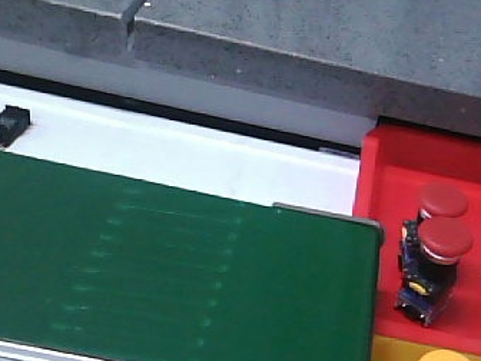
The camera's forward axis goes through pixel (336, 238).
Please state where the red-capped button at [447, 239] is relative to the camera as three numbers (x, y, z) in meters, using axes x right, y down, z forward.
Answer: (0.075, 0.001, 0.478)
